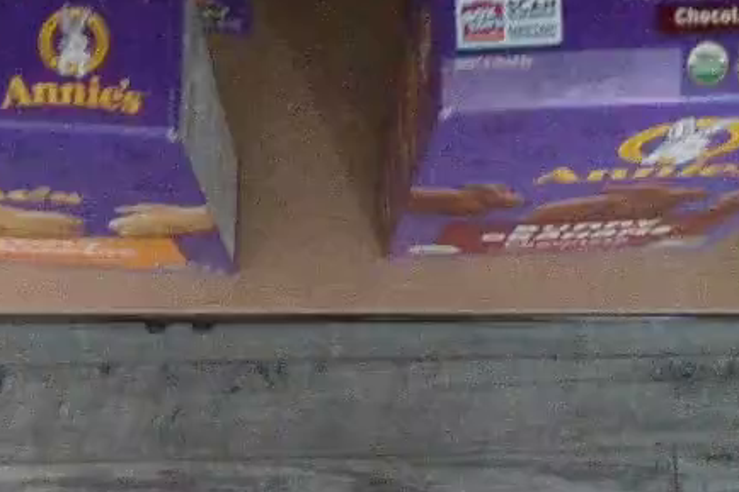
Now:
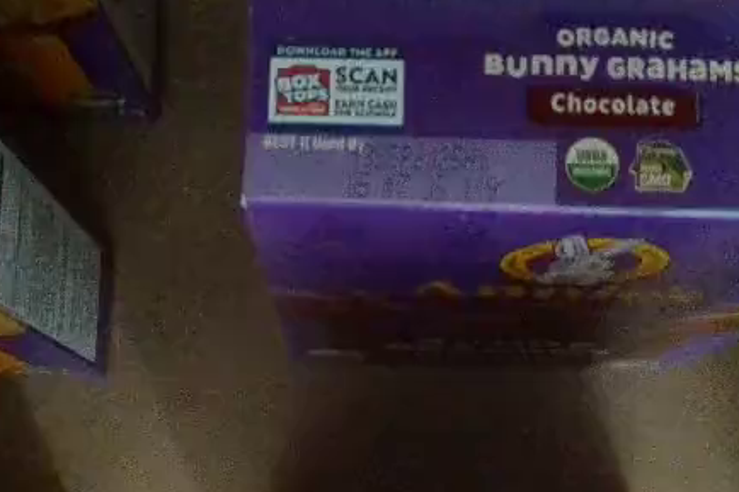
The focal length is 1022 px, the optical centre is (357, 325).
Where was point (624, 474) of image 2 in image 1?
hidden
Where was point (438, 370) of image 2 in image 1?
hidden
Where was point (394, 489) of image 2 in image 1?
hidden
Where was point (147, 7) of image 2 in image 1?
out of view
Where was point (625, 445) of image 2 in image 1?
hidden
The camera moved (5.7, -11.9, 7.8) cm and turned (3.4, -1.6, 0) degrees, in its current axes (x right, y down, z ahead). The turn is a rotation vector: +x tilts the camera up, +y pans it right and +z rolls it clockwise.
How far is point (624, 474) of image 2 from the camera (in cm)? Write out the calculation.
Match in image 1: hidden, so can't triangulate
Estimated depth ≈ 37.7 cm
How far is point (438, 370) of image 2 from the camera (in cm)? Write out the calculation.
Match in image 1: hidden, so can't triangulate
Estimated depth ≈ 38.0 cm
